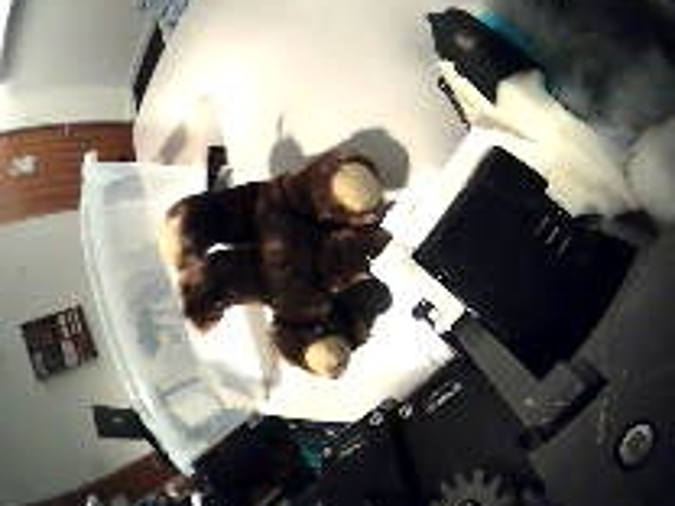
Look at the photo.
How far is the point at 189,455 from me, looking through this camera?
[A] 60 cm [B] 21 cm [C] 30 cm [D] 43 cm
[B] 21 cm
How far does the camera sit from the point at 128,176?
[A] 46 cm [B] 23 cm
[B] 23 cm
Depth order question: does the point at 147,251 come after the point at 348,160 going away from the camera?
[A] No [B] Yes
[B] Yes
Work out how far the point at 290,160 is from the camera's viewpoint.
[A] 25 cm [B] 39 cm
[A] 25 cm
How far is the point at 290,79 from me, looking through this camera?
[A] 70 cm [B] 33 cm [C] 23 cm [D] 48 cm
[C] 23 cm
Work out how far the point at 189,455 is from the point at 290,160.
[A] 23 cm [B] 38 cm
[B] 38 cm
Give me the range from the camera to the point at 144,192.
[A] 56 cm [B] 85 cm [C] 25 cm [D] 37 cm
[C] 25 cm
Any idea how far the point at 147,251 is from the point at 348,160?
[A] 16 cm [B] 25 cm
[B] 25 cm
